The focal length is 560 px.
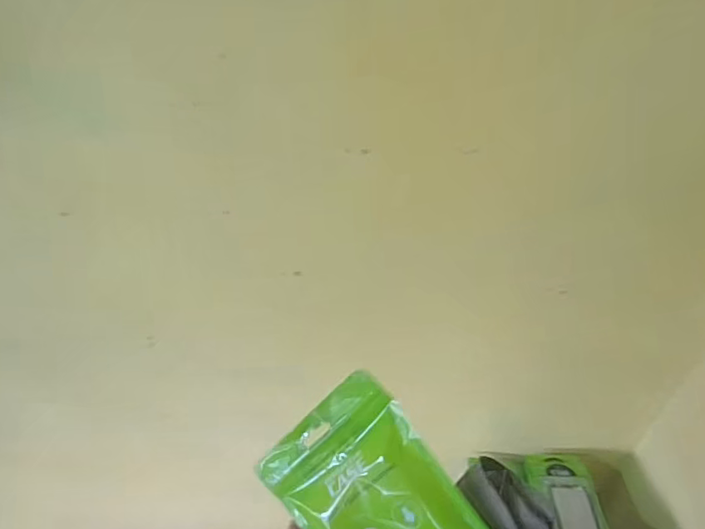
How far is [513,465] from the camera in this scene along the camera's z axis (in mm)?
1181

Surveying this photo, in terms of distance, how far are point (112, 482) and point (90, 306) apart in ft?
1.643

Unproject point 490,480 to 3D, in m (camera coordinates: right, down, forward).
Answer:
(0.084, 0.134, 0.339)

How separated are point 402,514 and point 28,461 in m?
1.512

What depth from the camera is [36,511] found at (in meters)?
1.450

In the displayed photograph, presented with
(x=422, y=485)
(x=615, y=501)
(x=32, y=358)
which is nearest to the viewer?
(x=422, y=485)

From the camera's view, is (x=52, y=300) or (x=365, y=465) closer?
(x=365, y=465)

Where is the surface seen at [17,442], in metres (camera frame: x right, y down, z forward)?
(-0.939, 0.496, 1.457)

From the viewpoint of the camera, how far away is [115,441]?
147.1cm

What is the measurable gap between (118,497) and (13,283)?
641 millimetres

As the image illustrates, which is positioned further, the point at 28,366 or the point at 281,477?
the point at 28,366

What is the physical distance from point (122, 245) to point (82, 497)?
720 millimetres

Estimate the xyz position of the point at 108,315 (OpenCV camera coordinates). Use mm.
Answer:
(-649, 137, 1441)

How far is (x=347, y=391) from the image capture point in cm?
36.4

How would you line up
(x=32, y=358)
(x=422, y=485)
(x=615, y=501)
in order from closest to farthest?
(x=422, y=485) → (x=615, y=501) → (x=32, y=358)

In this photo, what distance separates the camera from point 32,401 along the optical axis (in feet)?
4.783

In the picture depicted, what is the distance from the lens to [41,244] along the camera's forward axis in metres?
1.347

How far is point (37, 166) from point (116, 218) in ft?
0.870

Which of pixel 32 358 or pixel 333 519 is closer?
pixel 333 519

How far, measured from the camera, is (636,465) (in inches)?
49.56

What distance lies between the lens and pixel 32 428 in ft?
4.797

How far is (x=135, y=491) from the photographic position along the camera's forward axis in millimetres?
1466

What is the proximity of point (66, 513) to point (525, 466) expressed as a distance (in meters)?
1.231
